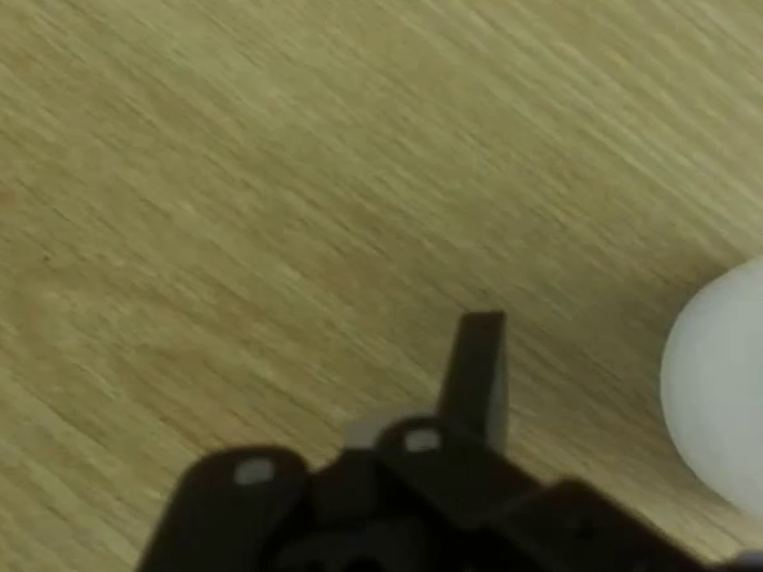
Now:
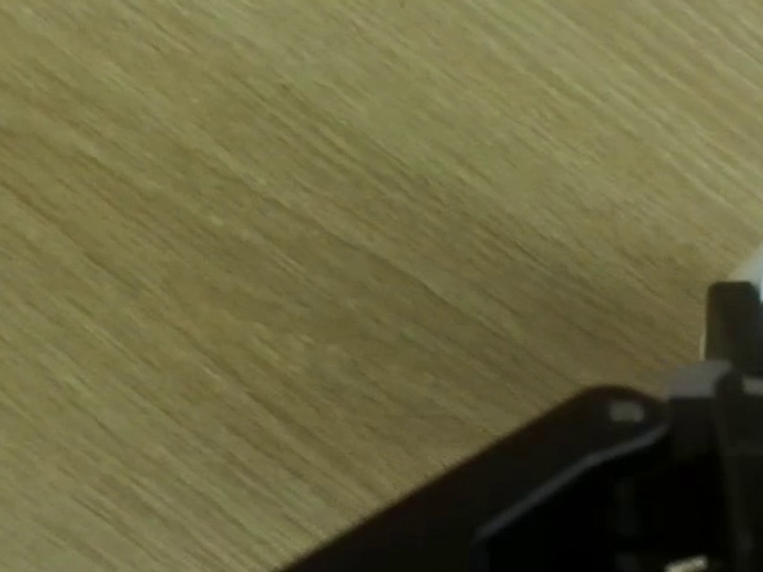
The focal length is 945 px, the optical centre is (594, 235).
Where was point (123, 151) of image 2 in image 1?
[304, 374]
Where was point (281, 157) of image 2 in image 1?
hidden
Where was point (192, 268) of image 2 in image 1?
hidden
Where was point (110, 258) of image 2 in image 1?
hidden
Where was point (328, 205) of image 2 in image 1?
[535, 429]
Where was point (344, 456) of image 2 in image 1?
out of view
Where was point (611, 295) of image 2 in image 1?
out of view
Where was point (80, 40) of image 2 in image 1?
[251, 242]
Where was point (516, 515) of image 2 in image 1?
on the gripper
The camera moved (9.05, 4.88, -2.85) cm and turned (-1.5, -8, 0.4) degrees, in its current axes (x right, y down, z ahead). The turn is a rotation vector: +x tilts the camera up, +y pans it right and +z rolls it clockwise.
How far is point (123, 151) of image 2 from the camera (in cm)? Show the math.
Match in image 1: (304, 374)
Lens distortion: small
With the camera's turn undone = (304, 374) rotated by (1.5, 8, -0.4) degrees = (445, 346)
Parallax in x = 445 - 123 = 322 px
Pixels from centre = 445 - 594 = -149 px
Depth = (focal length * move right - pixels from centre * move ahead) / parallax = (945 * 9.05 - (-149) * (-2.85)) / 322 = (8552.25 - 424.65) / 322 = 8127.6 / 322 = 25.2 cm
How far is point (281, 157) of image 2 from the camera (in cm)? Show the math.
Match in image 1: hidden, so can't triangulate
Estimated depth ≈ 25.8 cm
